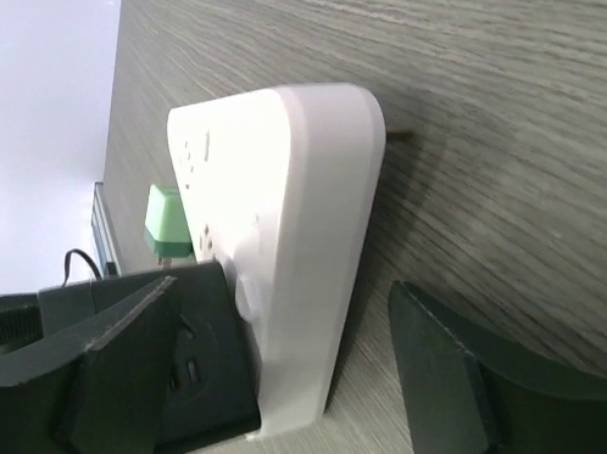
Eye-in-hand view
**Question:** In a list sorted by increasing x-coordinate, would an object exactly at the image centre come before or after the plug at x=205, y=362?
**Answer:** after

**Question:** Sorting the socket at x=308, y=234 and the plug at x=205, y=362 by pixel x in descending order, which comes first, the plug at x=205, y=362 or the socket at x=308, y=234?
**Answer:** the socket

